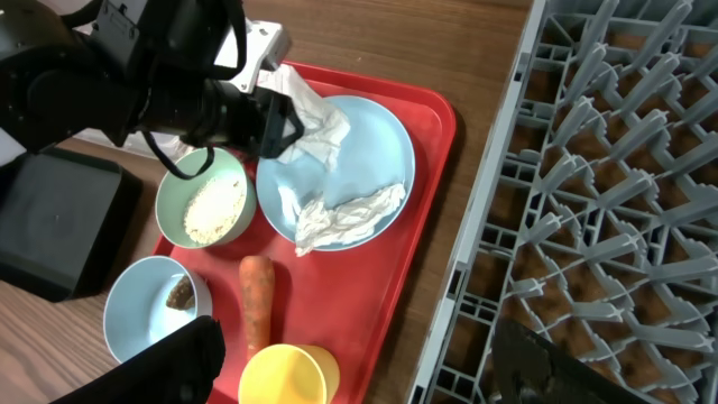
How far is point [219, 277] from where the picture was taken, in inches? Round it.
17 in
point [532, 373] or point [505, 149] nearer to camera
point [532, 373]
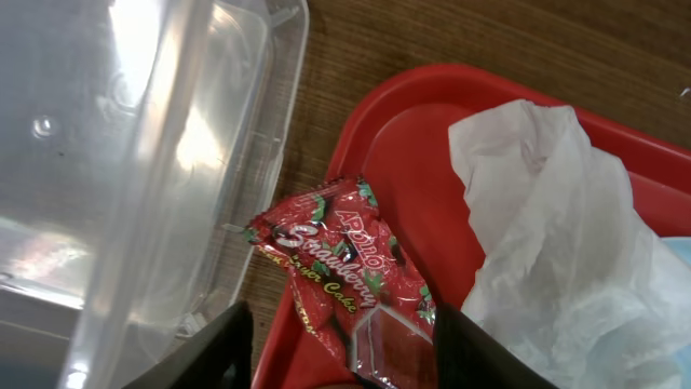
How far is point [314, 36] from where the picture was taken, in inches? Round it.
7 in
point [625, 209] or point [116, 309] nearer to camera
point [625, 209]
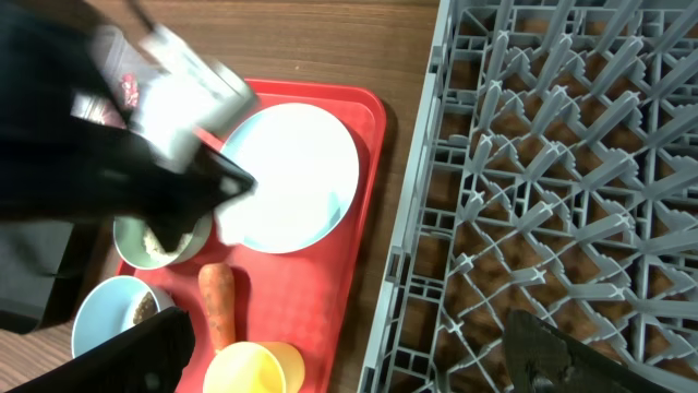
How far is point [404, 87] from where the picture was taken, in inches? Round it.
17 in
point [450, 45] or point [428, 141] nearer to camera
point [428, 141]
